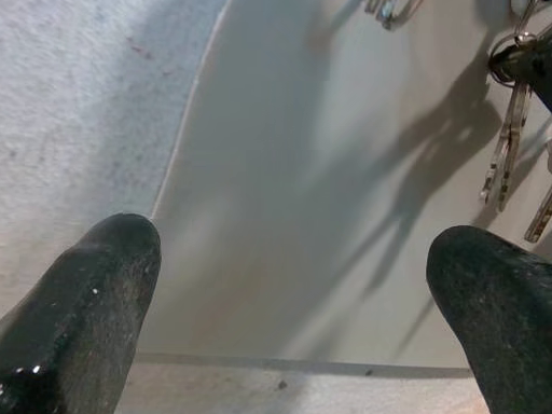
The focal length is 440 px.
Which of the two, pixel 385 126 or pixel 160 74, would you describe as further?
pixel 385 126

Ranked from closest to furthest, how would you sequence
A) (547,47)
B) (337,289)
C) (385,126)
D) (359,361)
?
(547,47)
(385,126)
(337,289)
(359,361)

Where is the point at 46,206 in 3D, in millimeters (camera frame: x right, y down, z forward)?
(-77, 0, 145)

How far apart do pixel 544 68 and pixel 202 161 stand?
0.367ft

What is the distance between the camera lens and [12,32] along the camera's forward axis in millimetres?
121

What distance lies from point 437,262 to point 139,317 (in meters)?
0.066

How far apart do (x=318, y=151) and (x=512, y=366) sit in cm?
11.4

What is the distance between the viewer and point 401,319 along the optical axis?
9.56 inches

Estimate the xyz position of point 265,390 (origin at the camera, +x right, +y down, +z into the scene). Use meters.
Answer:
(-0.005, 0.096, 0.228)

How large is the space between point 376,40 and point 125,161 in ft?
0.335

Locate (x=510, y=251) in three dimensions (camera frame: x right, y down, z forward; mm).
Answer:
(44, 8, 83)

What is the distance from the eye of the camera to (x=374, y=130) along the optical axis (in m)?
0.181

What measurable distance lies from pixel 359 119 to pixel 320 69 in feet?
0.091

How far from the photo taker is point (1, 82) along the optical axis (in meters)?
0.125

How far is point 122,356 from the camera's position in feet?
0.260

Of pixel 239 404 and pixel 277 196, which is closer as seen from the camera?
pixel 277 196

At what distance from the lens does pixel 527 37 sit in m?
0.175

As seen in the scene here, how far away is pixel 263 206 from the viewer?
175 millimetres

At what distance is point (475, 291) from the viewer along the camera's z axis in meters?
0.084

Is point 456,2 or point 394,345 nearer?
point 456,2

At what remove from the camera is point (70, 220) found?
0.150 meters

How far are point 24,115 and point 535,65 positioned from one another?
0.155 metres

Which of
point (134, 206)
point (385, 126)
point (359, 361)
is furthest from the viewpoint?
point (359, 361)
